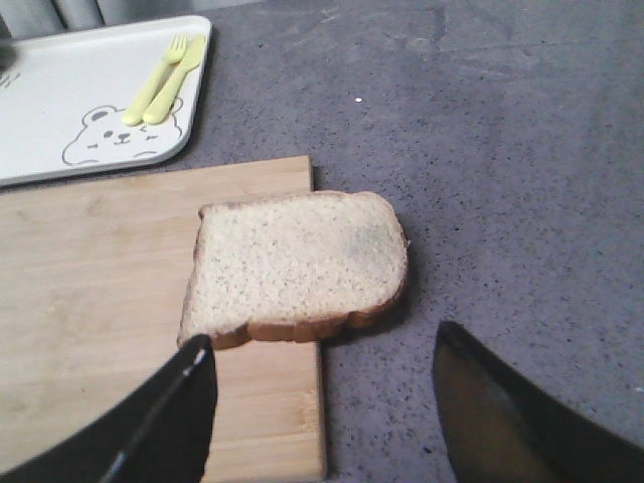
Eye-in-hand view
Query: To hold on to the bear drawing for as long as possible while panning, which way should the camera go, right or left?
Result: left
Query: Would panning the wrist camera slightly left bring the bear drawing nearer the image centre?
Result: yes
